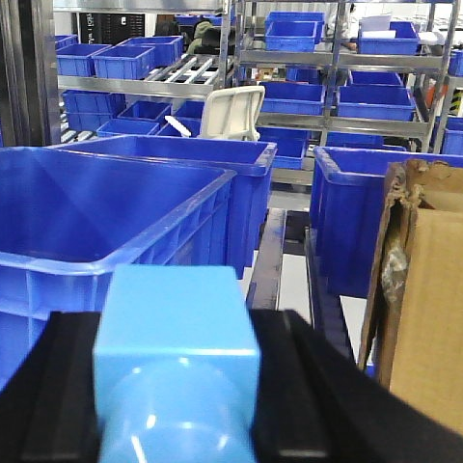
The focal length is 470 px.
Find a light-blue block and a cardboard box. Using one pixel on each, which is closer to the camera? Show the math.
Light-blue block: pixel (177, 356), depth ≈ 8.4 cm
Cardboard box: pixel (422, 313), depth ≈ 30.8 cm
Compare the depths: 8.4 < 30.8
Closer to the camera: light-blue block
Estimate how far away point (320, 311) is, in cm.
60.7
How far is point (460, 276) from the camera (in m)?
0.297
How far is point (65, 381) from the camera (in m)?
0.083
